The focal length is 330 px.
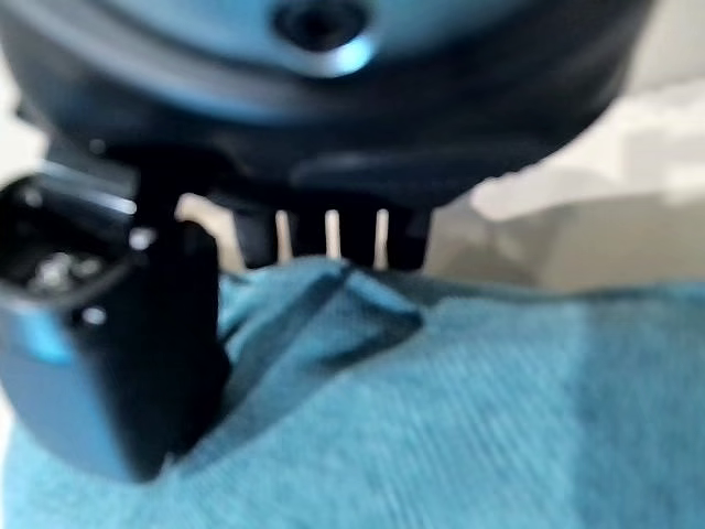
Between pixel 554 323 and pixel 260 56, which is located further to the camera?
pixel 554 323

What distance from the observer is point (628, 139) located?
0.134 meters

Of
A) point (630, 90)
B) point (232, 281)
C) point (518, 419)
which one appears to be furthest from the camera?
point (630, 90)

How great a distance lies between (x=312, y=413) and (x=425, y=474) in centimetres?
2.4

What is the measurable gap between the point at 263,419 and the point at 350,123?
0.198ft

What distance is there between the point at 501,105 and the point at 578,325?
0.048 meters

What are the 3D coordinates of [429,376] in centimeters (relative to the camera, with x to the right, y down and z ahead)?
(1.6, 2.1, 6.9)

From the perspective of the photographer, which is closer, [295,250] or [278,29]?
[278,29]

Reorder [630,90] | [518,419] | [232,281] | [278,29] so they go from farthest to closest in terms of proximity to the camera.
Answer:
1. [630,90]
2. [232,281]
3. [518,419]
4. [278,29]

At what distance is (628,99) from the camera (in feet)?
0.430

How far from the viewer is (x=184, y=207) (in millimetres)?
208

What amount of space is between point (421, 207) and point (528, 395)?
1.86 inches

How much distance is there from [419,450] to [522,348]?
2.9cm

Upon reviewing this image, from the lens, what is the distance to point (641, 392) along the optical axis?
0.203ft

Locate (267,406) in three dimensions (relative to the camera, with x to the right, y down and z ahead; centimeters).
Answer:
(-1.8, 2.8, 7.2)

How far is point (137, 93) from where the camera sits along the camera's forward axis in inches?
1.65

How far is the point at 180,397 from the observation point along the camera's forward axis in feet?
0.214

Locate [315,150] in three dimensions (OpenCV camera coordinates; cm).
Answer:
(-0.6, -2.0, 5.3)

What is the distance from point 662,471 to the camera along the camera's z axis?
0.174 ft

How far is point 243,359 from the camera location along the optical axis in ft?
0.267

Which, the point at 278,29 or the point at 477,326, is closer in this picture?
the point at 278,29

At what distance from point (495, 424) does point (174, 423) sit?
0.062 metres

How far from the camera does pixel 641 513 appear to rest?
0.050 m
